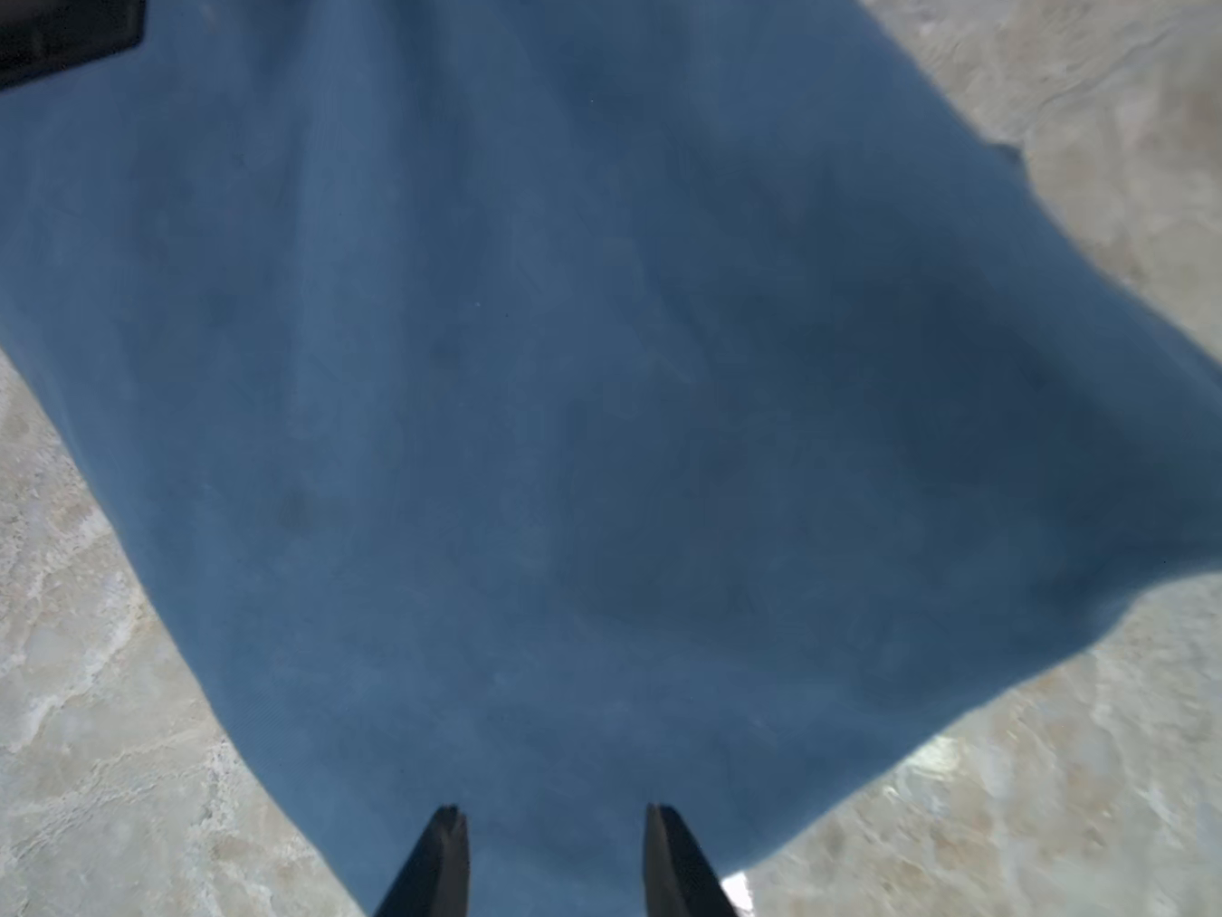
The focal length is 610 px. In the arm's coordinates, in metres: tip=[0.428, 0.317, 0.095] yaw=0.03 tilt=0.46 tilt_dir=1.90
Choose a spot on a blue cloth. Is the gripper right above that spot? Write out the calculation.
Blue cloth: pixel (617, 416)
Going straight down, the gripper lands at: (616, 673)
Error right in the image: about 0.001 m
Error up in the image: about 0.066 m
Image right, in the arm's axes = (cos(yaw), sin(yaw)) = (cos(0.03), sin(0.03)) = (1.000, 0.030)
Image up, in the arm's axes = (-sin(yaw), cos(yaw)) = (-0.030, 1.000)
Move = error right * image right + error up * image up = 0.001 * (1.000, 0.030) + 0.066 * (-0.030, 1.000) = (-0.001, 0.066) m
Goal = tip + move = (0.428, 0.317) + (-0.001, 0.066) = (0.427, 0.383) m
Length of the move = sqrt((-0.001)^2 + 0.066^2) = 0.066 m
Lined up (within 0.02 m)? 0.066 >= 0.02, so no
